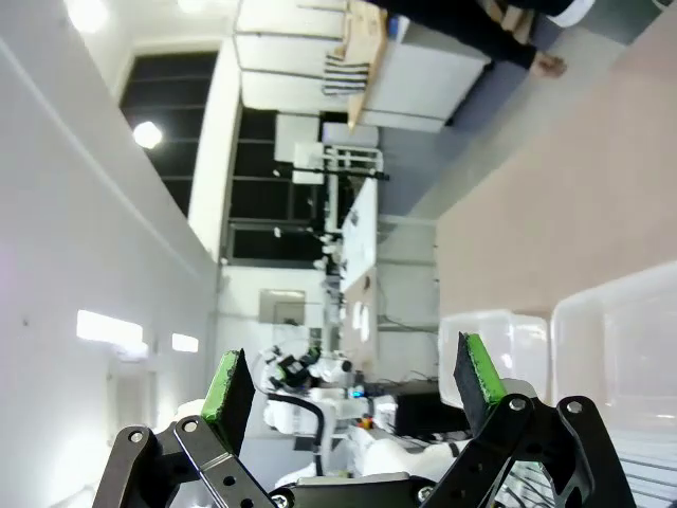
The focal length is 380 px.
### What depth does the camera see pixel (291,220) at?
It's about 5.828 meters away.

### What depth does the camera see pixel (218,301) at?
It's about 5.704 meters away.

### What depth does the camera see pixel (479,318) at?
It's about 0.932 meters away.

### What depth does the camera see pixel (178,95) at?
It's about 4.983 meters away.

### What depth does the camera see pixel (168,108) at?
It's about 4.947 meters away.

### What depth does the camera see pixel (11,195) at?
It's about 1.241 meters away.

